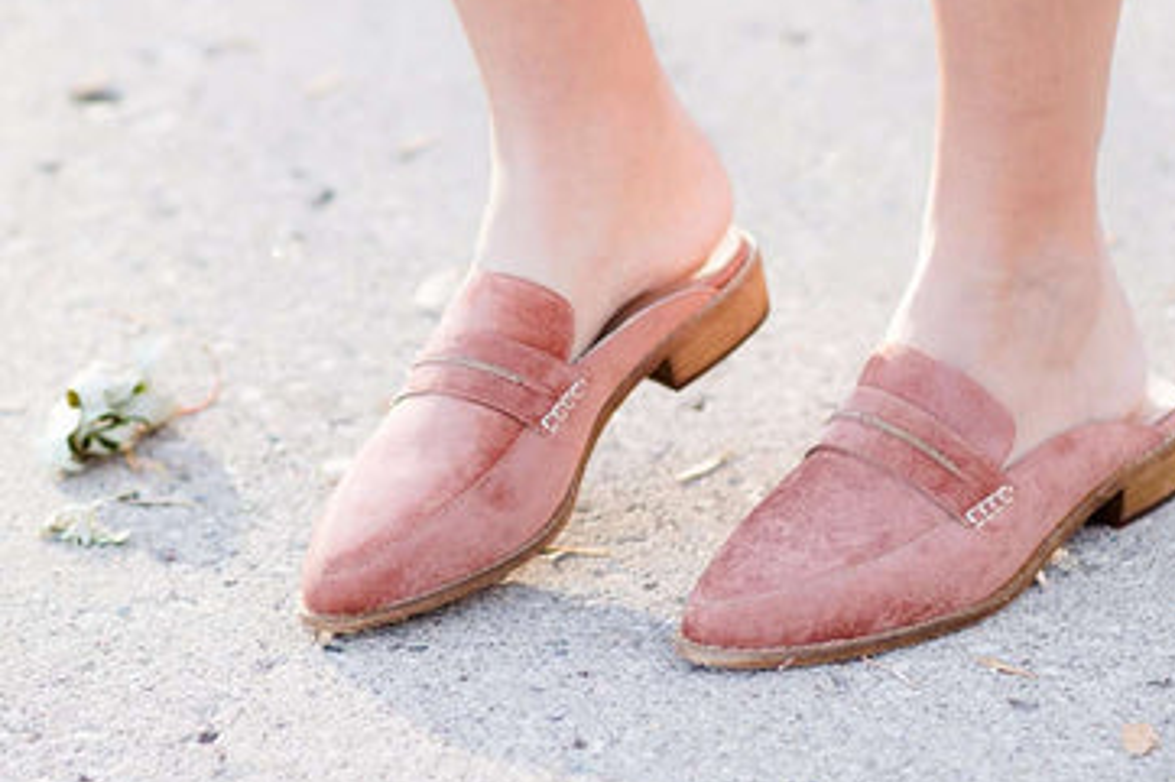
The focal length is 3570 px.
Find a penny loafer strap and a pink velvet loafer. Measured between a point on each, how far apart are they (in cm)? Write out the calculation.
Penny loafer strap: at (920, 452), depth ≈ 147.9 cm
Pink velvet loafer: at (916, 514), depth ≈ 146.8 cm
Gap in the image plane ≈ 2.4 cm
Depth gap = 147.9 - 146.8 = 1.1 cm
Total distance = √(gap in the image plane² + depth gap²) = √(2.4² + 1.1²) = 2.6 cm
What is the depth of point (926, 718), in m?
1.425
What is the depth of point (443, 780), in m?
1.402
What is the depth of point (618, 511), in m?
1.592
